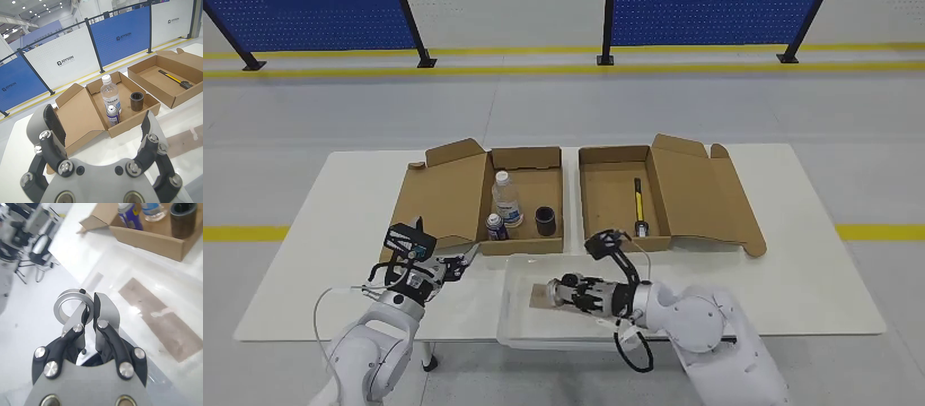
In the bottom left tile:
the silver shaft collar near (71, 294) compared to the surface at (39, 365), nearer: the surface at (39, 365)
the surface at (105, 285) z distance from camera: 34 cm
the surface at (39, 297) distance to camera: 211 cm
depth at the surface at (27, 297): 245 cm
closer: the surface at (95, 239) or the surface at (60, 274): the surface at (95, 239)
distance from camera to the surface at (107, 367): 6 cm
